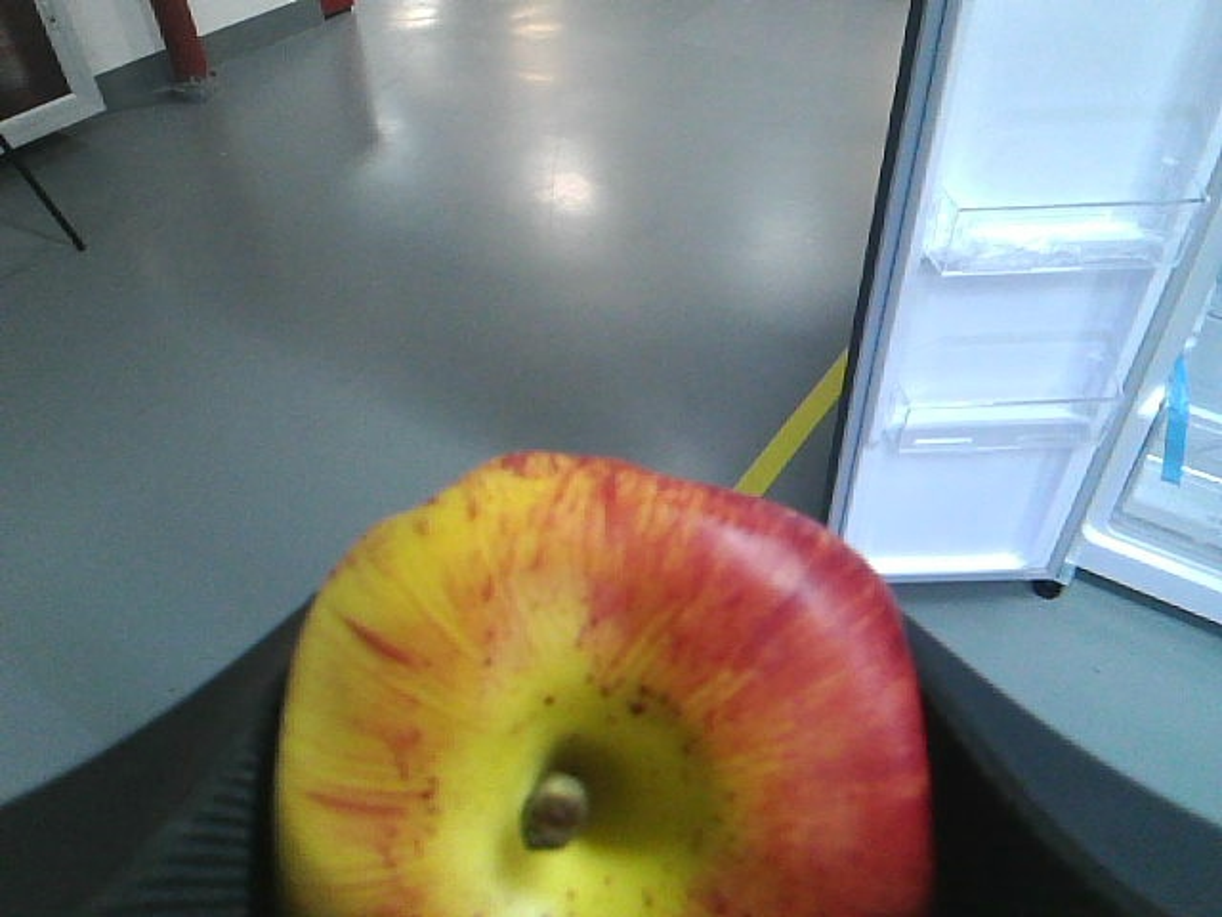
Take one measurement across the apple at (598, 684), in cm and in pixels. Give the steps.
Physical size ≈ 5.8 cm
Edges: (289, 684), (915, 684)
Size in pixels = 915 - 289 = 626 px
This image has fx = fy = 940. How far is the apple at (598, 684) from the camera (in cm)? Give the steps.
Depth = focal length * physical size / size in pixels = 940 * 5.8 / 626 = 8.7 cm
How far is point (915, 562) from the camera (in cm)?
148.0
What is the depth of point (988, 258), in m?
1.045
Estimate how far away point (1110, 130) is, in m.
1.024
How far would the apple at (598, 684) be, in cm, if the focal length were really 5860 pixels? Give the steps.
Depth = focal length * physical size / size in pixels = 5860 * 5.8 / 626 = 54.3 cm
